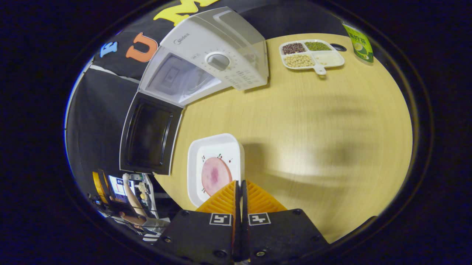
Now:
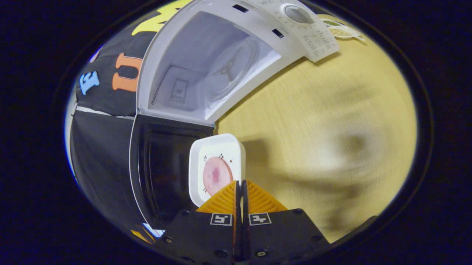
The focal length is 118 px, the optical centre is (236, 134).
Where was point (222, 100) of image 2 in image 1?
[190, 95]
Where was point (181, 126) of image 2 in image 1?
[162, 103]
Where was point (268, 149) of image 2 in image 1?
[198, 132]
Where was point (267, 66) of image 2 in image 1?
[213, 84]
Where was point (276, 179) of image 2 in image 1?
hidden
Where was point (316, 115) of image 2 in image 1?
[223, 122]
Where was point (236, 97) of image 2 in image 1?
[197, 96]
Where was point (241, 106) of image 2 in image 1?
[200, 101]
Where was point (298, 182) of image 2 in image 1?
hidden
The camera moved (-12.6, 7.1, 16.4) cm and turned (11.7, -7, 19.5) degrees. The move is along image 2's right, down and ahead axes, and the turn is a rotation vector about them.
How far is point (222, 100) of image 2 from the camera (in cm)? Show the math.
Match in image 1: (190, 95)
Lens distortion: too large to triangulate
Depth by eye: about 28.5 cm
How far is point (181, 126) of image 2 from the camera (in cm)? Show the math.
Match in image 1: (162, 103)
Lens distortion: too large to triangulate
Depth by eye: about 30.2 cm
